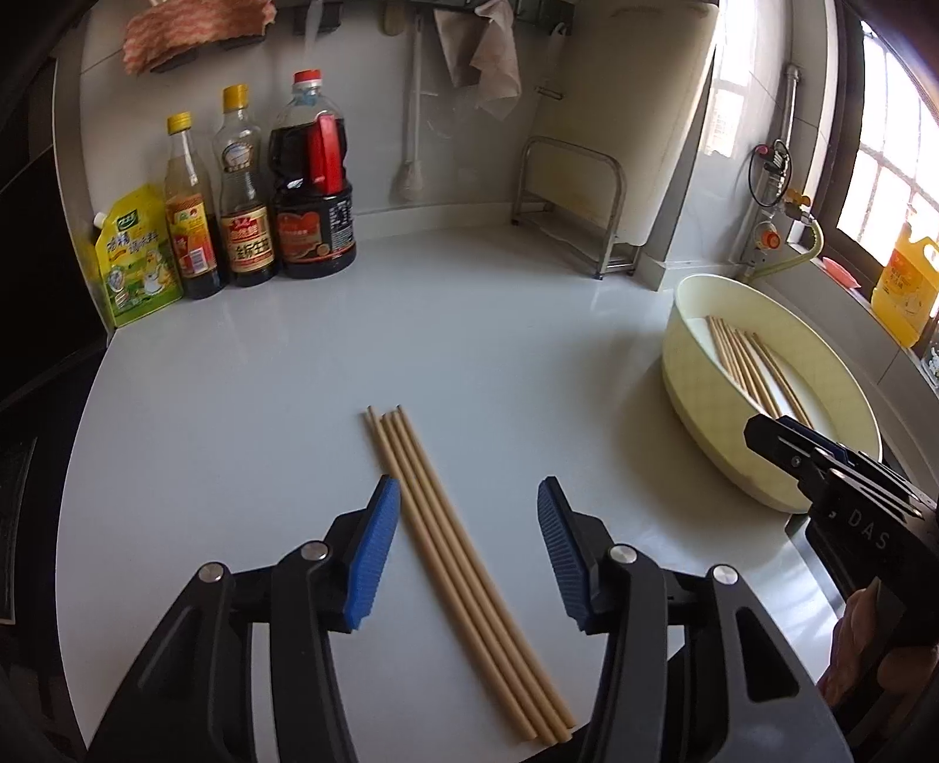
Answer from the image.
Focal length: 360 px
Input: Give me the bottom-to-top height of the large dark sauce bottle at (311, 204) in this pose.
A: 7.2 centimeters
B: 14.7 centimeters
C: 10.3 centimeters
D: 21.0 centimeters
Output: D
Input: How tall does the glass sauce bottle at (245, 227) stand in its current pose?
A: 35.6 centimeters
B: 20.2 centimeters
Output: B
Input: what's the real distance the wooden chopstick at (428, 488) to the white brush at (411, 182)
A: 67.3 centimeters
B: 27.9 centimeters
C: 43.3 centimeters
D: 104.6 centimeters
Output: C
